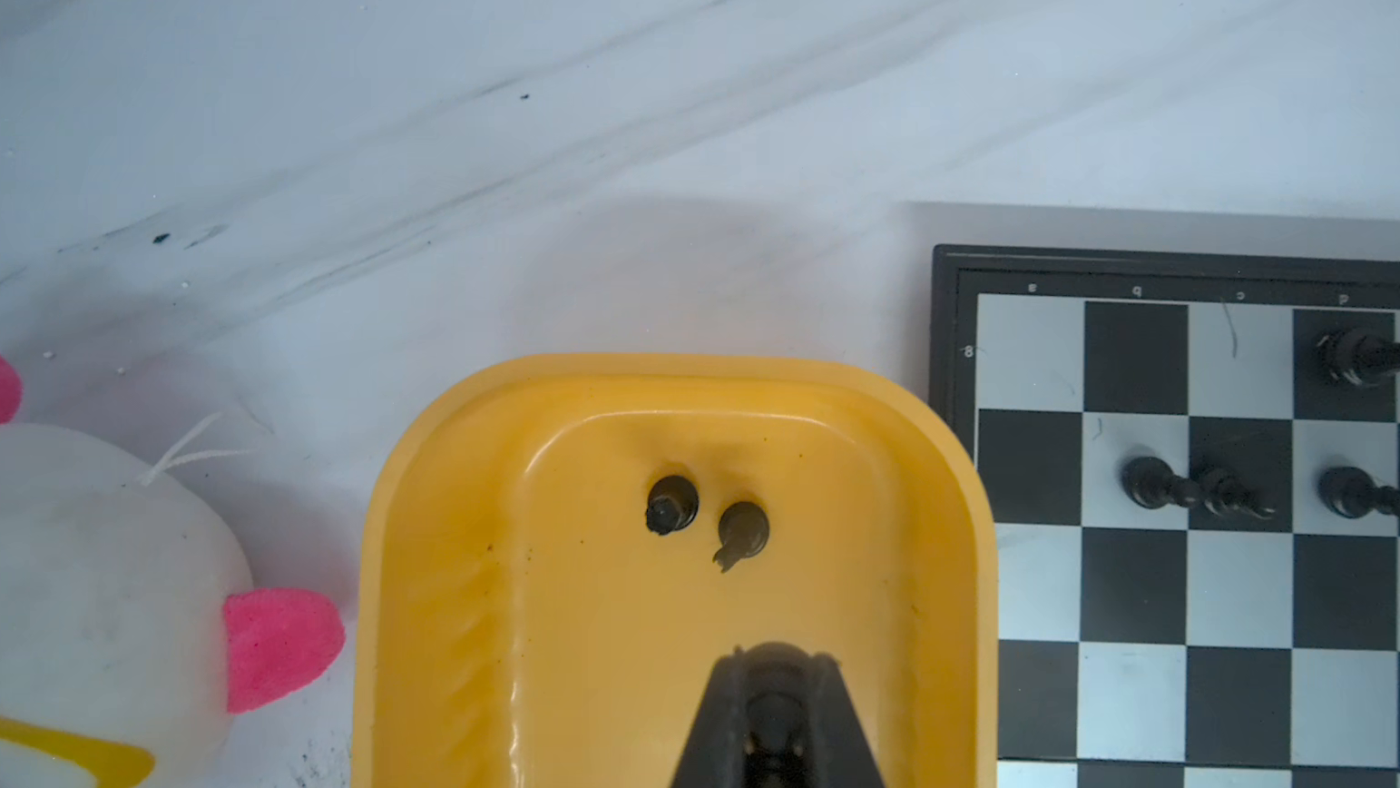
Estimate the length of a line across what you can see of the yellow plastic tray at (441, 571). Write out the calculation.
Physical size: about 16.2 cm
Opposite edges: (358, 630), (997, 630)
Size in the image = 997 - 358 = 639 px
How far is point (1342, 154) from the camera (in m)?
0.230
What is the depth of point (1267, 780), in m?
0.201
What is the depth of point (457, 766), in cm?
19.1
